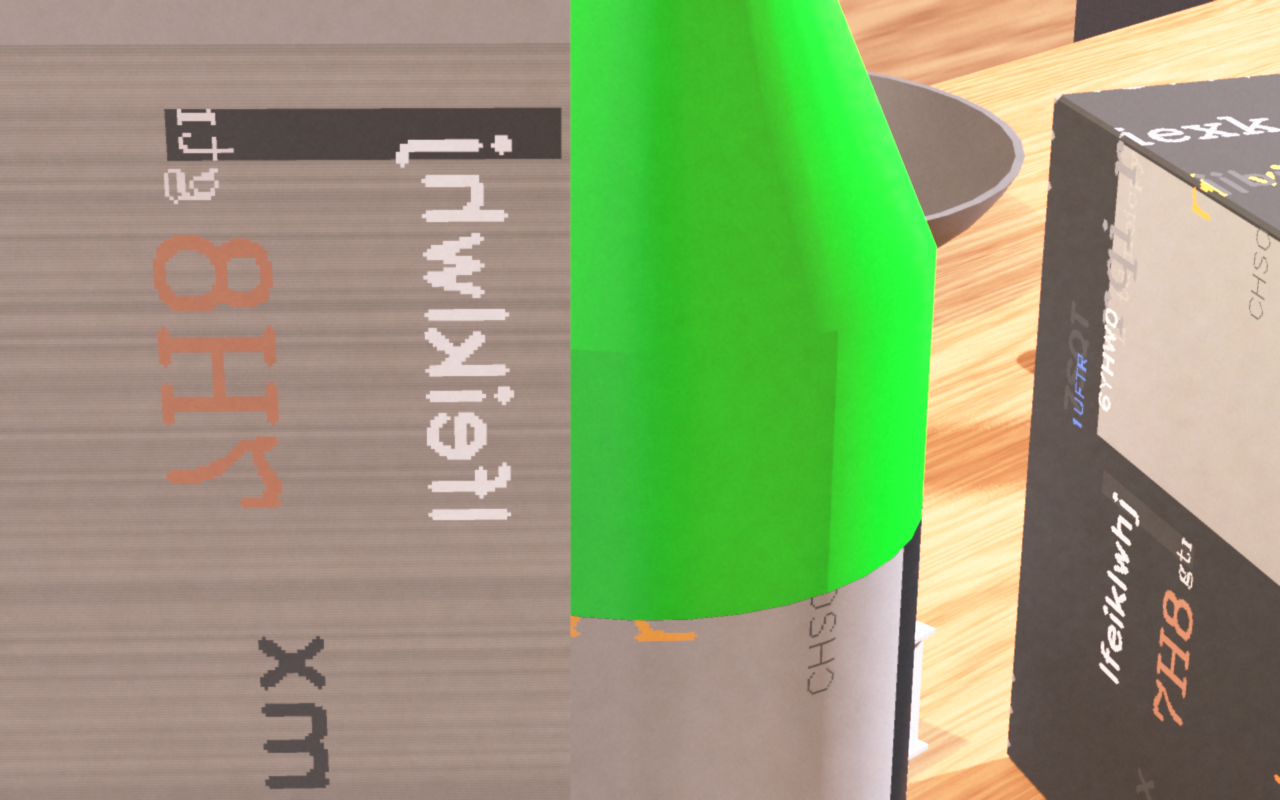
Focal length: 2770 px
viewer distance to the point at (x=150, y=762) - 0.216m
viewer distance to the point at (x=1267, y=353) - 0.481m
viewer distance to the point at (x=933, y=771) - 0.600m
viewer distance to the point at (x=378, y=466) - 0.207m
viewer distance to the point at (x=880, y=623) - 0.361m
